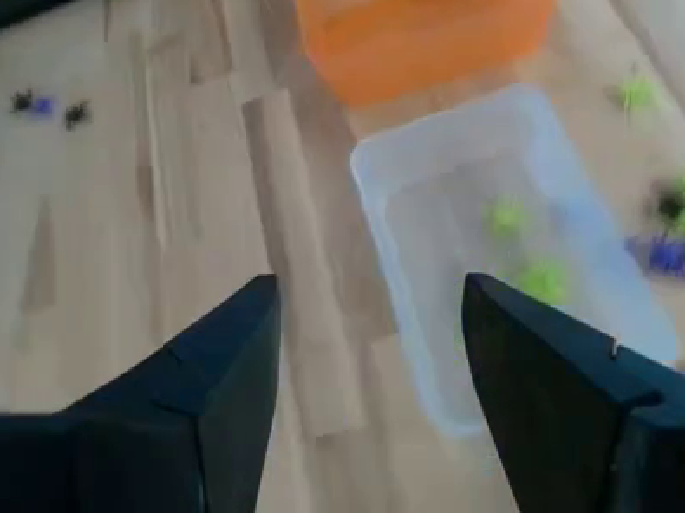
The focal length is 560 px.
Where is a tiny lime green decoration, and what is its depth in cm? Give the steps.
Location: (541, 281)
Endpoints: (517, 284), (567, 284)
Apparent span = 567 - 517 = 50 px
Actual span ≈ 3.1 cm
Distance = focal length × actual span / apparent span = 560 × 3.1 / 50 = 34.7 cm
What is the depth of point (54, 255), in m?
0.47
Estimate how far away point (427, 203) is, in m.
0.41
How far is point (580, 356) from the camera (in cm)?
7.1
